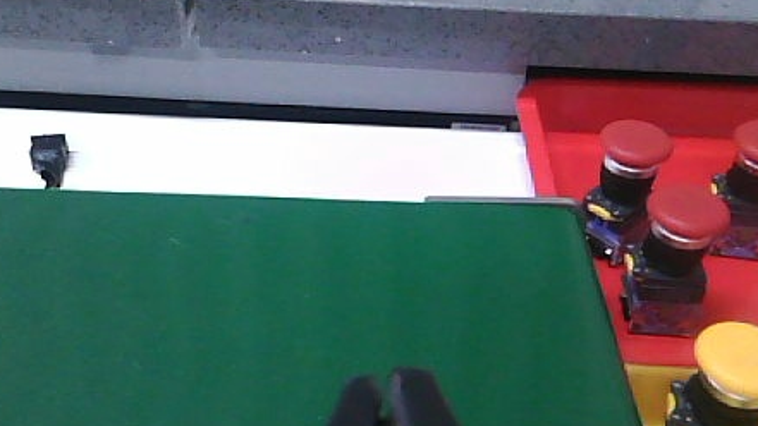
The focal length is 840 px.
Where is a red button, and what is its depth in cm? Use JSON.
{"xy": [636, 143], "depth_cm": 44.6}
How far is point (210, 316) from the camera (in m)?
0.35
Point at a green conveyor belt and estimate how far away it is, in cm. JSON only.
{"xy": [18, 323], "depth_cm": 34.1}
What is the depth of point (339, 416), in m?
0.10
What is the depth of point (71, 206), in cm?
39.7
